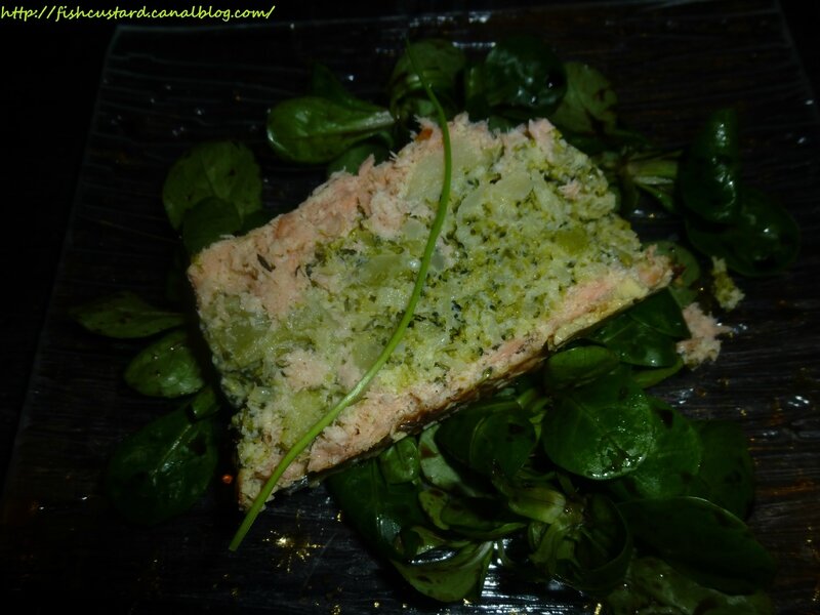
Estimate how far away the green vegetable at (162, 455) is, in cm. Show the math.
Opposite edges: (107, 495), (220, 421)
Real size ≈ 4.3 cm
Apparent size = √((220 - 107)² + (495 - 421)²) = 135 px
Focal length ≈ 590 px
Distance = focal length × real size / apparent size = 590 × 4.3 / 135 = 18.8 cm
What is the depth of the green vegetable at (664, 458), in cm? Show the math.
Opposite edges: (667, 405), (620, 500)
Real size ≈ 3.2 cm
Apparent size = √((667 - 620)² + (500 - 405)²) = 106 px
Distance = focal length × real size / apparent size = 590 × 3.2 / 106 = 17.8 cm
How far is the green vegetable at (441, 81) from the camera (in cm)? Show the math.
Opposite edges: (412, 42), (412, 128)
Real size ≈ 3.6 cm
Apparent size = 128 - 42 = 86 px
Distance = focal length × real size / apparent size = 590 × 3.6 / 86 = 24.7 cm
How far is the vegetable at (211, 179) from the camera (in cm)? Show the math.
Opposite edges: (163, 185), (261, 184)
Real size ≈ 3.8 cm
Apparent size = √((261 - 163)² + (185 - 184)²) = 98 px
Distance = focal length × real size / apparent size = 590 × 3.8 / 98 = 22.9 cm
